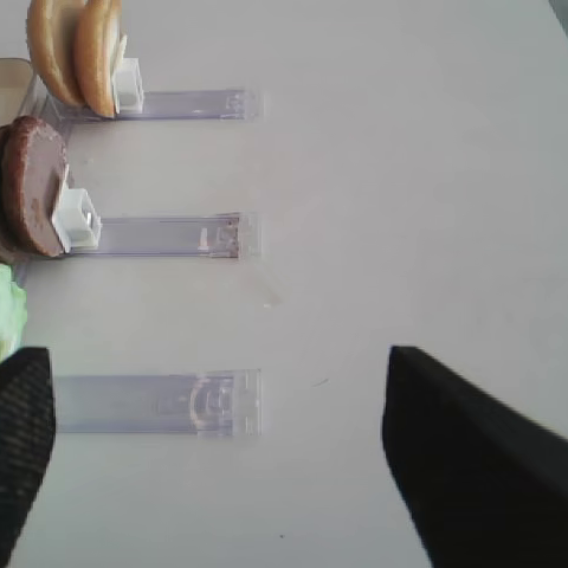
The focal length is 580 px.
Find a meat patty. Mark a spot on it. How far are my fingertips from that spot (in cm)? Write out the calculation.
Where the fingertips would meet: at (217, 383), depth: about 12.2 cm
Meat patty: at (36, 150), depth: about 35.5 cm
Forward = object depth - fingertip depth = 35.5 - 12.2 = 23.3 cm
Right of the fingertips: about -11.2 cm
Down from the fingertips: about -9.5 cm
Distance = sqrt(forward^2 + right^2 + down^2) = sqrt(23.3^2 + (-11.2)^2 + (-9.5)^2) = 27.5 cm
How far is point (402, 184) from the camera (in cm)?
43.0
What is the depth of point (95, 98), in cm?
45.1
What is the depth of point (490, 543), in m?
0.080
